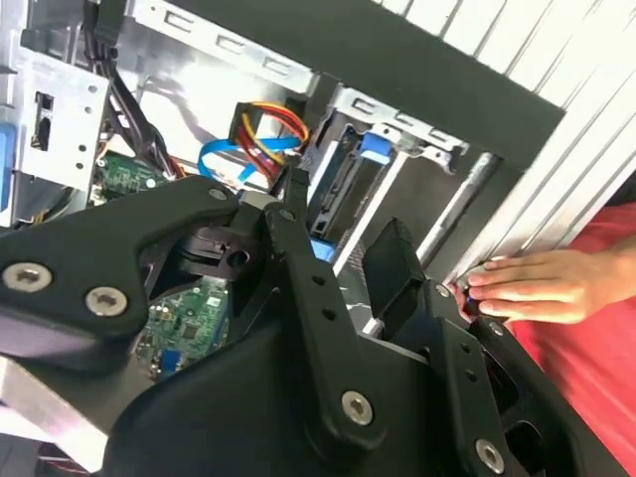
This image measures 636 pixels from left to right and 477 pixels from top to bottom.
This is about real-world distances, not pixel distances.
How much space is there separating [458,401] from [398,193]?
0.275 meters

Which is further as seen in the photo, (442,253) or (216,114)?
(216,114)

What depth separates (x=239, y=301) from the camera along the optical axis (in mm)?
111

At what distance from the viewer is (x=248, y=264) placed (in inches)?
4.43

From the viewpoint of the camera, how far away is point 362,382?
2.65 inches

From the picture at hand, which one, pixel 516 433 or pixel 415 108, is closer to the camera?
pixel 516 433

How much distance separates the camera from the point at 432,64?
185mm

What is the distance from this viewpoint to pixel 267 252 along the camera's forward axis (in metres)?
0.104

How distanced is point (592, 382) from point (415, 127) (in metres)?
0.654

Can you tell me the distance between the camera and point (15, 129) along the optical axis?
18.4 centimetres

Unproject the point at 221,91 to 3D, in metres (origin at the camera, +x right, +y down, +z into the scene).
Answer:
(-0.083, -0.126, 0.343)

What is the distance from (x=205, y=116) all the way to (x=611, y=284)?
19.31 inches

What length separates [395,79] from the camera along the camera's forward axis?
18.6 cm

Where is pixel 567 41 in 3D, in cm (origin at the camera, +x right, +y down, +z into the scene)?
(23.3, -18.1, 36.0)

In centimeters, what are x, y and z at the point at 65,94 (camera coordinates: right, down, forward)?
(-11.6, -6.5, 17.9)

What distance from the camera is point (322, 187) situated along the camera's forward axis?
0.242 metres

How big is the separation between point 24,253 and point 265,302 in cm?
5.1

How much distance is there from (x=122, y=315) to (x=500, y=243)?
49.2 cm

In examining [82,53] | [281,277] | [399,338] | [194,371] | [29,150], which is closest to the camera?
[194,371]

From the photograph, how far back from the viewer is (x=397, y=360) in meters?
0.087

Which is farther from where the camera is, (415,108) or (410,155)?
(410,155)

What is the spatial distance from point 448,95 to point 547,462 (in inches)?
6.41

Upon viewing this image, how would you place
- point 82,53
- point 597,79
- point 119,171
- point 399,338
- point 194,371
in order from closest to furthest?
point 194,371 → point 399,338 → point 82,53 → point 119,171 → point 597,79
